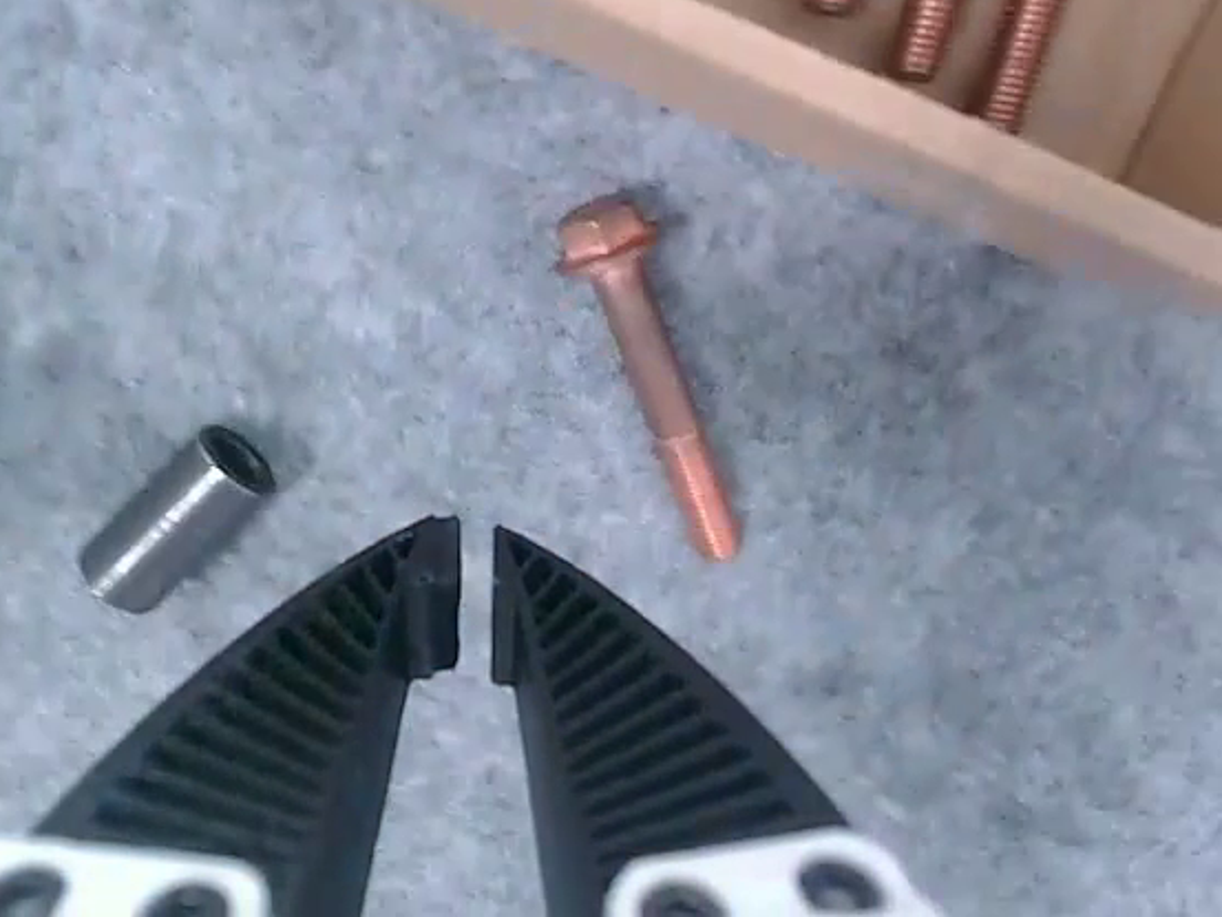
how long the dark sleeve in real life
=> About 1.5 inches.
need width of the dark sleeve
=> About 0.7 inches.
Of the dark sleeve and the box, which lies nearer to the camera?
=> The box.
